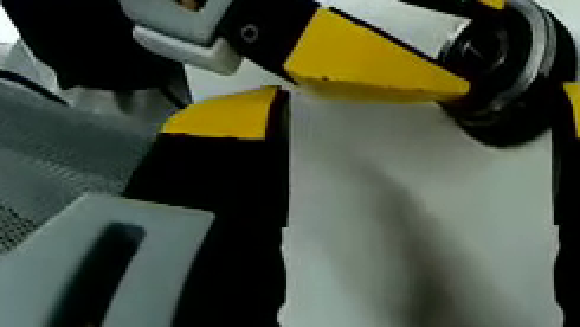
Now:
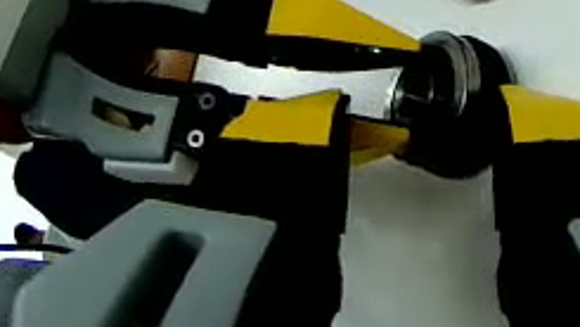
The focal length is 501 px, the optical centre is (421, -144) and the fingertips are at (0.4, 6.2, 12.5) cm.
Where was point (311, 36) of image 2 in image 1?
out of view
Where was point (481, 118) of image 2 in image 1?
[539, 97]
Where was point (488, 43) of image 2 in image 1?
[564, 24]
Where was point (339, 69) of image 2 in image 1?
[410, 2]
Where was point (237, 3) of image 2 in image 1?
out of view
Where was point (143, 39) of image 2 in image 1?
out of view
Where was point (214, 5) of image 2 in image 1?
out of view
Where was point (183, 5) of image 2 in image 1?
out of view
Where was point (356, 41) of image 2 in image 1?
out of view
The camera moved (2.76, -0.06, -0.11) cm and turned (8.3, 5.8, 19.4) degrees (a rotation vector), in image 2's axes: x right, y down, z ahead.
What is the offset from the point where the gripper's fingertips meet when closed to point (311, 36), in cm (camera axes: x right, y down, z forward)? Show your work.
Match in image 1: out of view, so can't triangulate
Depth ≈ 13.3 cm
Right of the camera ≈ -3.1 cm
Down from the camera ≈ 5.1 cm
From the fingertips = (right, down, depth) − fingertips = (-3.1, 5.1, 13.3) − (0.4, 6.2, 12.5) = (-3.5, -1.1, 0.8) cm
Between the fingers? maybe
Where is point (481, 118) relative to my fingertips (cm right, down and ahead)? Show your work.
Match in image 1: (539, 97)
Lens distortion: too large to triangulate
Depth ≈ 11.6 cm
Right of the camera ≈ 1.5 cm
Down from the camera ≈ 6.7 cm
From the fingertips = (right, down, depth) − fingertips = (1.5, 6.7, 11.6) − (0.4, 6.2, 12.5) = (1.1, 0.5, -0.9) cm
Between the fingers? yes
